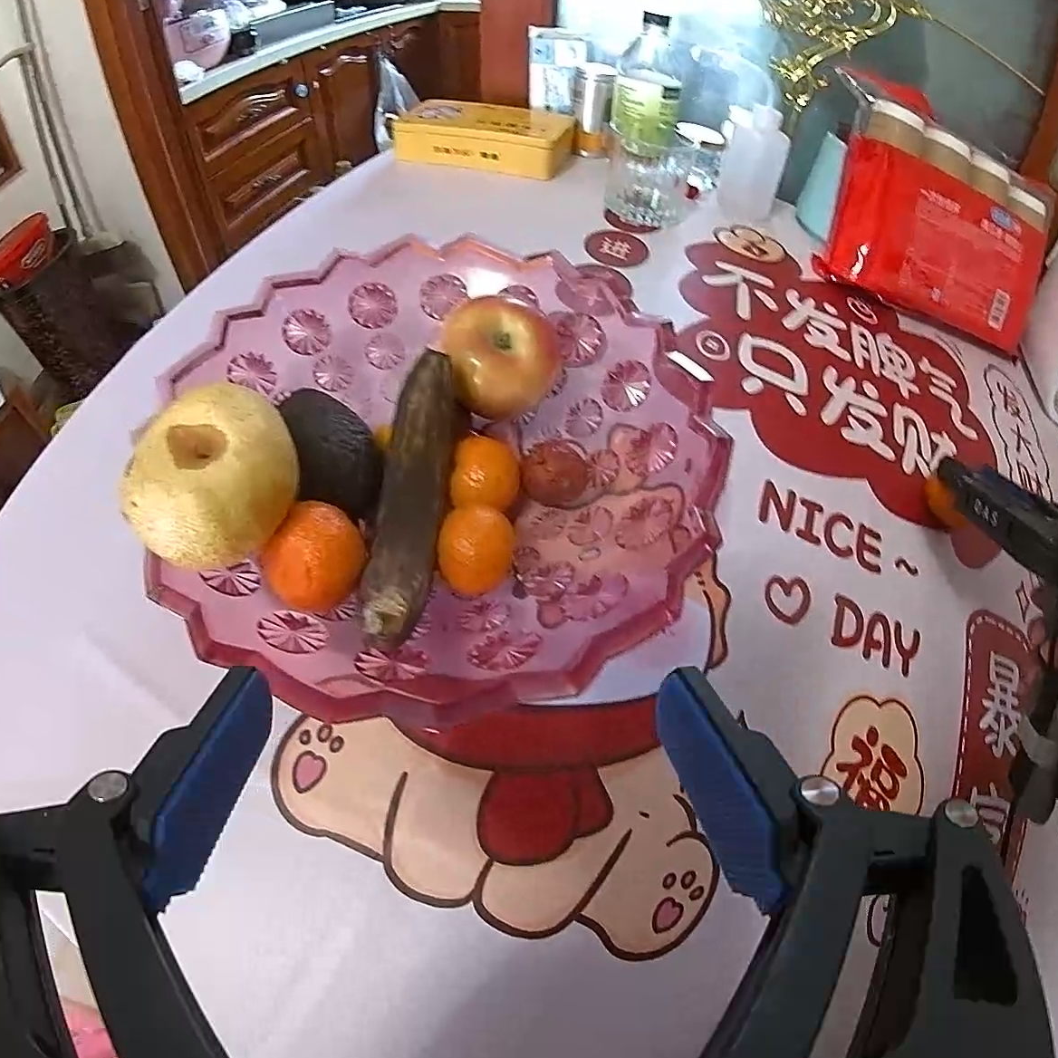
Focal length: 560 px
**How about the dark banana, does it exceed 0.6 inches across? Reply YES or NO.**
YES

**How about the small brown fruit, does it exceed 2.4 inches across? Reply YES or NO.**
NO

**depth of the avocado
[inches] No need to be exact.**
9 inches

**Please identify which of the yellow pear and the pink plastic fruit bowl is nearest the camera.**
the yellow pear

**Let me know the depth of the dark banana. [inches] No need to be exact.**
9 inches

